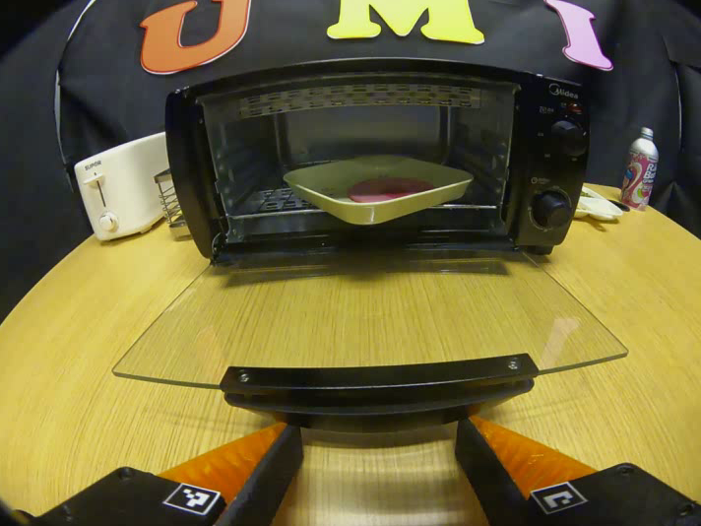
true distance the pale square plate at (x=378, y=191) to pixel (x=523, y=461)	234 millimetres
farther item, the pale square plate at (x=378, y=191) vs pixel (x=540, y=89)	The pale square plate at (x=378, y=191)
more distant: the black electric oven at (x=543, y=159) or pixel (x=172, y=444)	The black electric oven at (x=543, y=159)
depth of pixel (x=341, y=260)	269 millimetres
